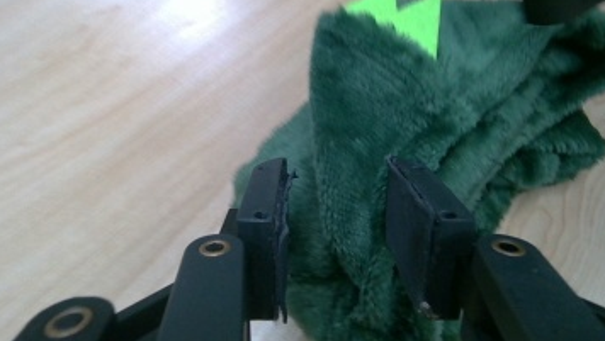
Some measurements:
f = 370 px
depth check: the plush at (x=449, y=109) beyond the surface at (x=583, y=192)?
No.
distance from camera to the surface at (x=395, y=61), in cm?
Somewhere near 11.7 cm.
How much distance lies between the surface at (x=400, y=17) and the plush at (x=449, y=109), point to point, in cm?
I'd say 3.9 cm.
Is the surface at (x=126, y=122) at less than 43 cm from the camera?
Yes.
